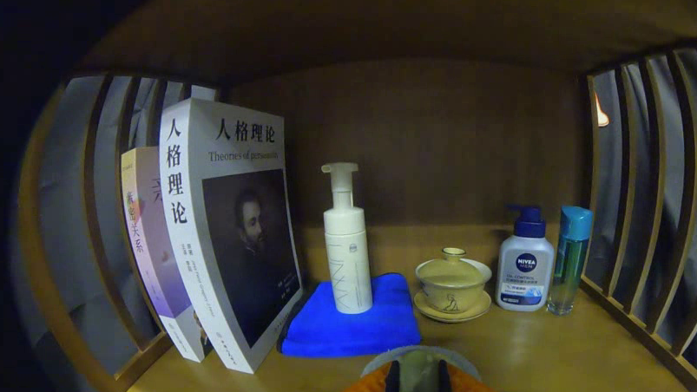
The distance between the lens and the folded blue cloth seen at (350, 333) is 23.1 cm.
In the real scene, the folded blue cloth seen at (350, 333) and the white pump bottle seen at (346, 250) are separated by 9.2 cm, point to point.
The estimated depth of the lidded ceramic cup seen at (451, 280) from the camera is 24.3 cm.
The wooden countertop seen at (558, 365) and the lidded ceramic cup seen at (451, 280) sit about 13.9 cm from each other.
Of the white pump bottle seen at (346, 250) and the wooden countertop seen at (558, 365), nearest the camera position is the wooden countertop.
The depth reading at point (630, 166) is 18.6 cm.
